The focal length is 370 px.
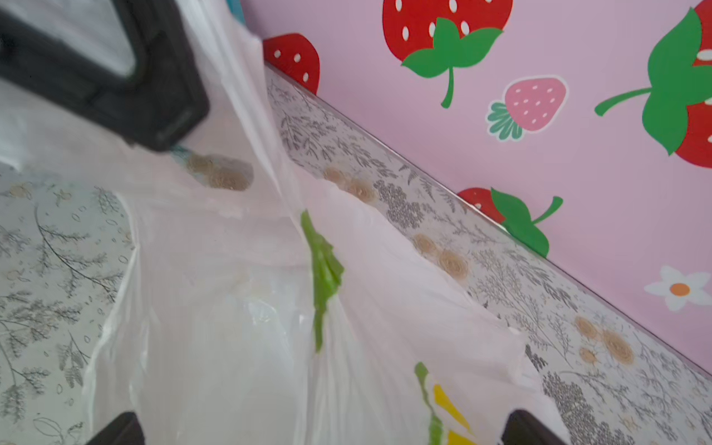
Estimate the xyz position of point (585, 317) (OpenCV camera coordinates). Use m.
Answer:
(0.284, 0.111, 0.496)

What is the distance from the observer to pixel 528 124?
510mm

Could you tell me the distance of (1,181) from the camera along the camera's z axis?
13.19 inches

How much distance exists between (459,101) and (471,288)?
0.246 metres

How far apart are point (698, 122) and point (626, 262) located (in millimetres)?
178

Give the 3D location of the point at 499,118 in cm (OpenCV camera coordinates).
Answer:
(19.1, -13.1, 52.5)

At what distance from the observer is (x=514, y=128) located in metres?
0.521

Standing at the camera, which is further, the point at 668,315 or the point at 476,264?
the point at 668,315

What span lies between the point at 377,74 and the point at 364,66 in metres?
0.025

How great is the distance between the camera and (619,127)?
1.525ft

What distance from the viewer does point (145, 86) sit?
4.27 inches

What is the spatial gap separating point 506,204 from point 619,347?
21.2 cm

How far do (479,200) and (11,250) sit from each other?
1.864 feet

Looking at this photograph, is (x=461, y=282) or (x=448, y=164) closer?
(x=461, y=282)

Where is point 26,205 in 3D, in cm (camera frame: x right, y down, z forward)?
(-31.4, -1.5, 32.9)

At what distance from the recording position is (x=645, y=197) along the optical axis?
483 millimetres

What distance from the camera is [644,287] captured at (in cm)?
52.9

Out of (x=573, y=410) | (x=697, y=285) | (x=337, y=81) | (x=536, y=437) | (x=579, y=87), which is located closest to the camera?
(x=536, y=437)

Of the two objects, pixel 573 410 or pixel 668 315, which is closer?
pixel 573 410

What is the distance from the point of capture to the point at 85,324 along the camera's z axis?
0.287 metres

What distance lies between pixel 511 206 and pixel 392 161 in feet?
0.600

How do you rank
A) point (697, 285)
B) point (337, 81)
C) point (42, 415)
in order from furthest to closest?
point (337, 81), point (697, 285), point (42, 415)

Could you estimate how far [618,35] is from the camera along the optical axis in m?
0.427
